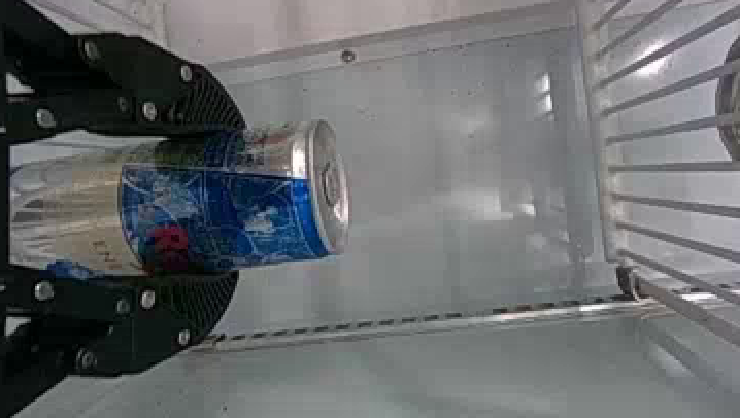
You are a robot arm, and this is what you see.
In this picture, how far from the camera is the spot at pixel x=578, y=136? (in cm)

roughly 28.3 centimeters

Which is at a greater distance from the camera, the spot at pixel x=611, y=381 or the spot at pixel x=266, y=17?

the spot at pixel x=266, y=17

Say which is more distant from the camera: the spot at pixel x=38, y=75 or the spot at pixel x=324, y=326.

the spot at pixel x=324, y=326

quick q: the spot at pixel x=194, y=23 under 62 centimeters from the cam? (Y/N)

Y

